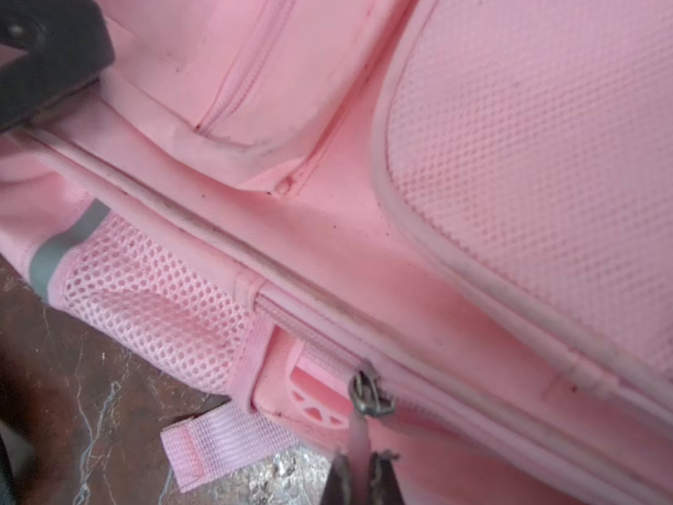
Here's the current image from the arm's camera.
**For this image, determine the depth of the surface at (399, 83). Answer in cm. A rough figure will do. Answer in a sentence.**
The camera sees the surface at (399, 83) at a depth of 10 centimetres.

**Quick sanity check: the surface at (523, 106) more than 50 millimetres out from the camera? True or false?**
true

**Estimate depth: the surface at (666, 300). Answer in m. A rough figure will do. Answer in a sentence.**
Relative to the camera, the surface at (666, 300) sits at a depth of 0.07 metres.

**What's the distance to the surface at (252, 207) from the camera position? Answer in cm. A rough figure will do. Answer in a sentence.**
The estimated depth of the surface at (252, 207) from the camera is 11 centimetres.

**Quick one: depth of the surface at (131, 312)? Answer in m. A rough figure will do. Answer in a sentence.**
Measured from the camera, the surface at (131, 312) is 0.13 metres away.

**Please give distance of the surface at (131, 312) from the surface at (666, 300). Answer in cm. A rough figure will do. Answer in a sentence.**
Measured in 3D, the distance from the surface at (131, 312) to the surface at (666, 300) is 14 centimetres.

